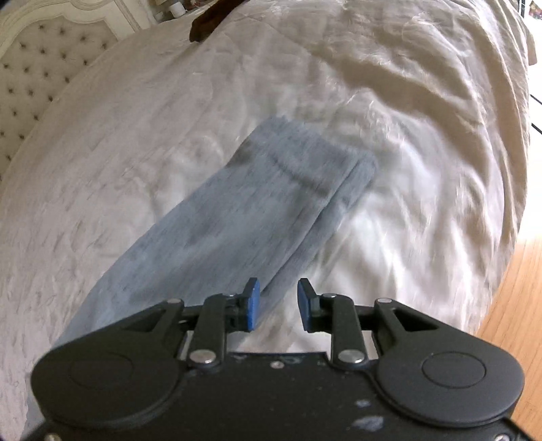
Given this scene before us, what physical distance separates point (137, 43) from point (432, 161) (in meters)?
1.484

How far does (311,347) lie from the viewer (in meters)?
0.205

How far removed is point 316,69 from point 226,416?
0.415 metres

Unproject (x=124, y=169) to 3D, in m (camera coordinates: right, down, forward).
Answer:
(-0.288, -0.110, 0.404)

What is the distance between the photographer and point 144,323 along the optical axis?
0.238 ft

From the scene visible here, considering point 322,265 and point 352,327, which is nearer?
point 352,327

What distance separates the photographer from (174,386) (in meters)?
0.044

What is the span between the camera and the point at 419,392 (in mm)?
39

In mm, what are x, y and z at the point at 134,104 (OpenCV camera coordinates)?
(-370, -321, 521)

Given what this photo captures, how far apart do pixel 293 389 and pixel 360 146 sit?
283mm

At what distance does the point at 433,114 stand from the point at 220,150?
30.3 centimetres

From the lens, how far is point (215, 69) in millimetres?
442

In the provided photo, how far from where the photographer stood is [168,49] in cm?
66.0

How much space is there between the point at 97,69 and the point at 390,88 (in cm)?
163.9

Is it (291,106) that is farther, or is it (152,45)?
(152,45)

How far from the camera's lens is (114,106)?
0.581 meters

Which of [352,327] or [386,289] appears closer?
[352,327]

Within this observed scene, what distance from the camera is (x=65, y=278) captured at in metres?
0.340

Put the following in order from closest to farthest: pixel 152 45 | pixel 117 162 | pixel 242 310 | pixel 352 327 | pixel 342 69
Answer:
pixel 352 327, pixel 242 310, pixel 342 69, pixel 117 162, pixel 152 45

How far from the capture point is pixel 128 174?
1.283 ft

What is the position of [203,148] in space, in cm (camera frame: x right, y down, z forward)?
(-10.9, -11.8, 35.1)

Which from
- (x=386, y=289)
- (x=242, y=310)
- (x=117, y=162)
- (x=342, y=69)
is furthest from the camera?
(x=117, y=162)

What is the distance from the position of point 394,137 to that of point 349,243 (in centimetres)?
14.9
